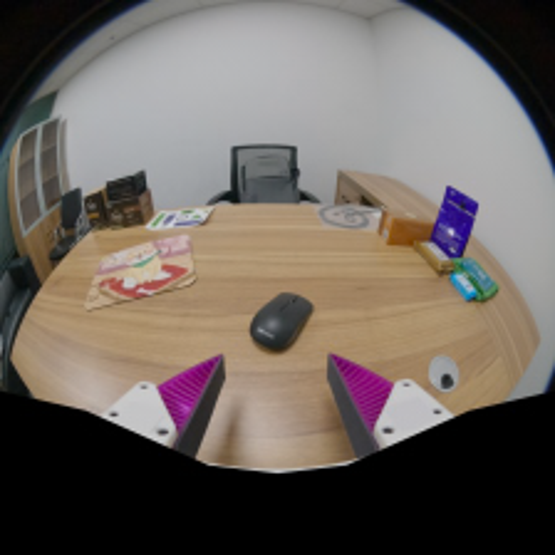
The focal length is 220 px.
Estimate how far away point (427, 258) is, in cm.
44.9
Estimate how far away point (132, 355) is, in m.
0.244
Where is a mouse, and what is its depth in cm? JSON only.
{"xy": [278, 323], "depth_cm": 27.3}
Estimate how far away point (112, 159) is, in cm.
131.1
